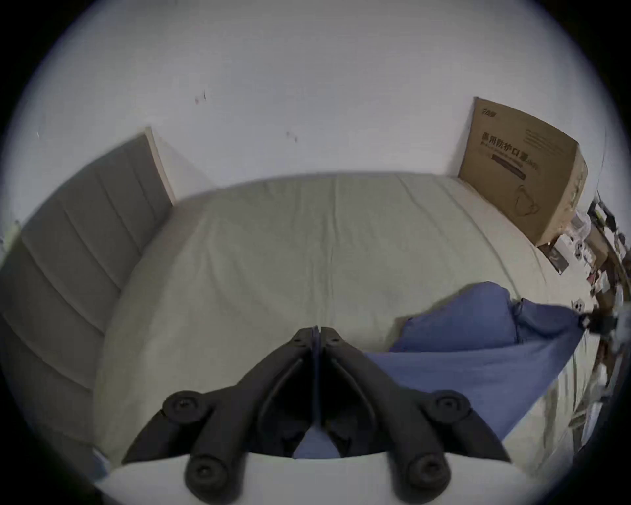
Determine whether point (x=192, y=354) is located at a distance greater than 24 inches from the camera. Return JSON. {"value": false}
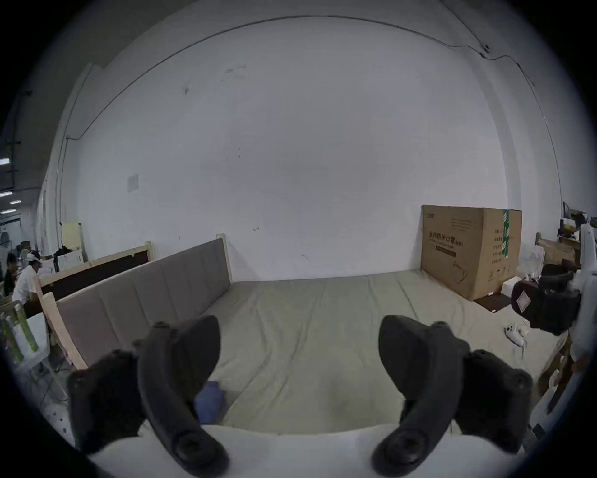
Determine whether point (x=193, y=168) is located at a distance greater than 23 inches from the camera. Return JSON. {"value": true}
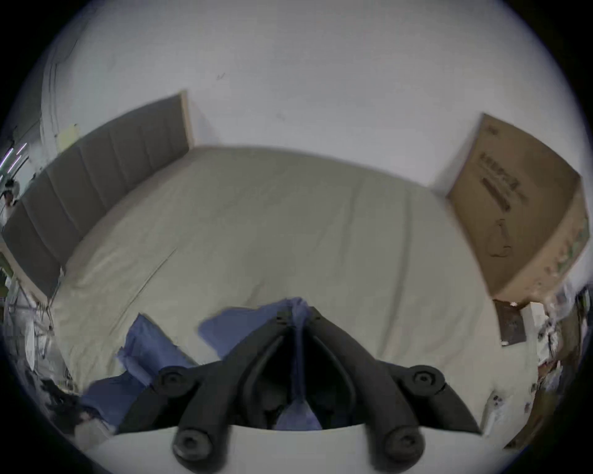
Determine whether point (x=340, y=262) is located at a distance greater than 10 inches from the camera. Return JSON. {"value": true}
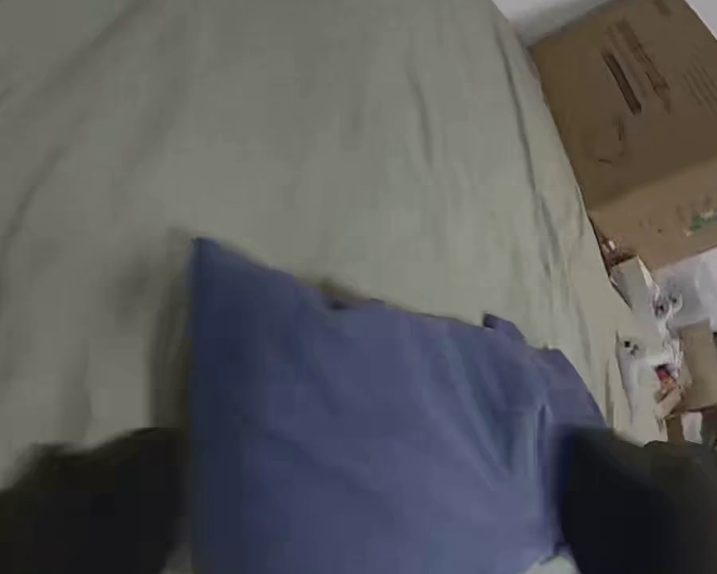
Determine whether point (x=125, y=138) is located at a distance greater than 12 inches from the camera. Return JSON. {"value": false}
